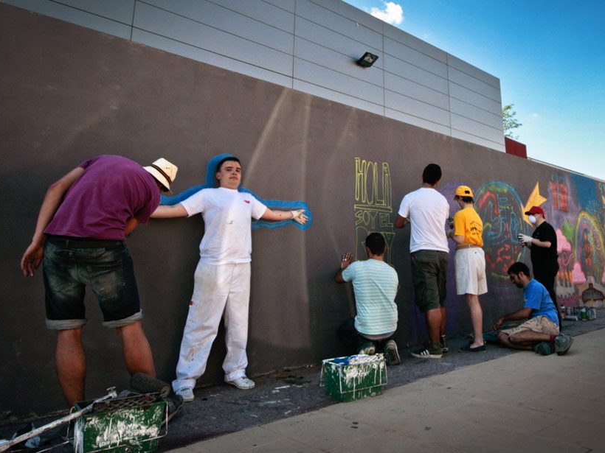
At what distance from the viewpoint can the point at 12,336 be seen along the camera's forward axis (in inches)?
93.7

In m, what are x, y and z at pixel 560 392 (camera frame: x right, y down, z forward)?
(1.77, 1.14, 2.62)

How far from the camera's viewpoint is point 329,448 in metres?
1.84

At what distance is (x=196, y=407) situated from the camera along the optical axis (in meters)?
2.55

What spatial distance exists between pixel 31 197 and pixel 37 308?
72 cm

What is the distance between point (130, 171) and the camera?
7.51ft

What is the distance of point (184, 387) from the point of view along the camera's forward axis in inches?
107

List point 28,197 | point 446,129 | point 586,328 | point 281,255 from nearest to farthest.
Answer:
point 28,197 < point 281,255 < point 586,328 < point 446,129

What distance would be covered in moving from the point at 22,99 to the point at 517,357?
466cm

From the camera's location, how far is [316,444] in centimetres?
188

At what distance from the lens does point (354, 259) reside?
4117 millimetres

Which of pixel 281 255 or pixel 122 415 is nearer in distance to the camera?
pixel 122 415

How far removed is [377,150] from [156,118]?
2560mm

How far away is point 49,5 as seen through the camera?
6.27 metres

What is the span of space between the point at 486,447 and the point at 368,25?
1159 centimetres

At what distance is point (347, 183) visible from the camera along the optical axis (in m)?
4.22

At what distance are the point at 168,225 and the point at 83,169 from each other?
847 millimetres

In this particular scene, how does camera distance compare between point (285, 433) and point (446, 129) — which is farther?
point (446, 129)

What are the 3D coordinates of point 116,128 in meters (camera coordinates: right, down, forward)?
(-1.36, -0.72, 2.84)

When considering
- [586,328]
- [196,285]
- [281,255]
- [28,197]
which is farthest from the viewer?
[586,328]

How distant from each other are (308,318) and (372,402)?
1.30 metres

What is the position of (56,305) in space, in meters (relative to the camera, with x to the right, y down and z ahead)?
(-1.35, 0.43, 2.11)
